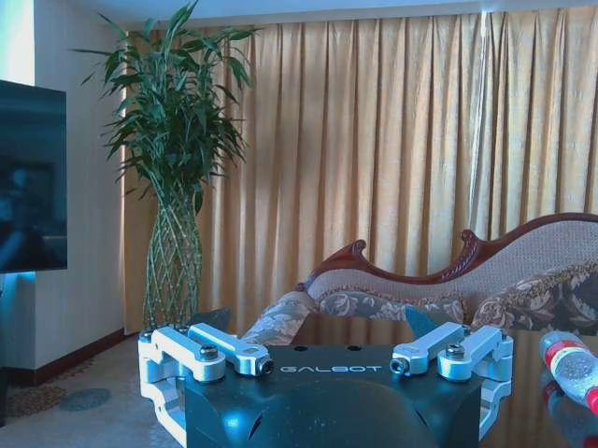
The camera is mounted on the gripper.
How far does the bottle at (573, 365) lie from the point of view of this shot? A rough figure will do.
From the viewpoint of this photo, the bottle at (573, 365) is 0.5 m away.
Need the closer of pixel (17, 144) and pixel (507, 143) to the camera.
The nearer to the camera, of pixel (17, 144) and pixel (507, 143), is pixel (17, 144).
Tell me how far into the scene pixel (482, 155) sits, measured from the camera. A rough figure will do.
In camera coordinates, pixel (482, 155) has a depth of 2.4 m.
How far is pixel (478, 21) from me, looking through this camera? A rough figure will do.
Pixel (478, 21) has a depth from the camera of 2.4 m.
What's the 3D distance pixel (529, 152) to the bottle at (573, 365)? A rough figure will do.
The vector from pixel (529, 152) to the bottle at (573, 365) has a length of 2.3 m.
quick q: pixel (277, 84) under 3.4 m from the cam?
Yep.
